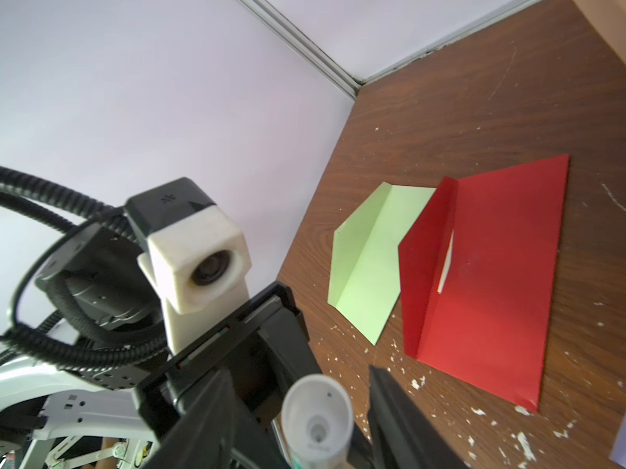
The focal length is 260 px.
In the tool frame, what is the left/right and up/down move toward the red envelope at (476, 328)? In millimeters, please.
right: 199 millimeters / down: 121 millimeters
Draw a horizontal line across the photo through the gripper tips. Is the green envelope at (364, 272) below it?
no
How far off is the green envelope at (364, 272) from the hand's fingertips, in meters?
0.392 meters
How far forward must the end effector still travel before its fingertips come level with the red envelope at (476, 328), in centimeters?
15.0 centimeters
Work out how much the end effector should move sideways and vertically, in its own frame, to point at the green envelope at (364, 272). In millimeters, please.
right: 128 millimeters / down: 174 millimeters
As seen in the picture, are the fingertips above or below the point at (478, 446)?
above
